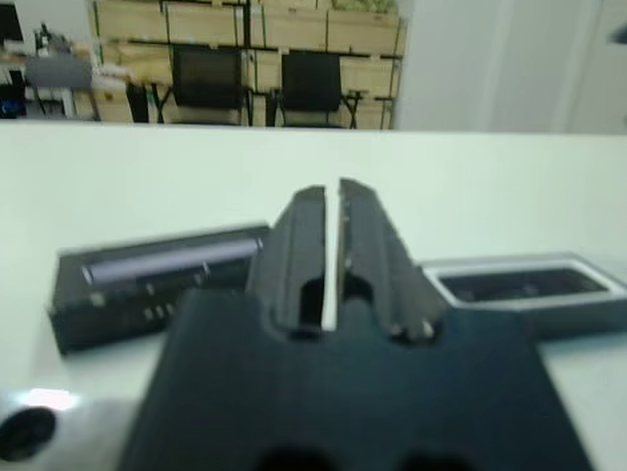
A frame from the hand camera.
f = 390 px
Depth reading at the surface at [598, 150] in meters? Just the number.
0.62
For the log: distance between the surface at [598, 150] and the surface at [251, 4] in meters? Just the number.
1.62
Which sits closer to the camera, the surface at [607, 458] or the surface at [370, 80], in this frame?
surface at [607, 458]
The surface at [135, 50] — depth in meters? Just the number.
1.80
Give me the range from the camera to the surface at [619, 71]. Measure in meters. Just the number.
1.53
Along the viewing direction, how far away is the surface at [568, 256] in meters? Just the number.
0.24
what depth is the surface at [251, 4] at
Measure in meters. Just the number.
1.75
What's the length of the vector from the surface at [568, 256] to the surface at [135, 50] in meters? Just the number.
2.02
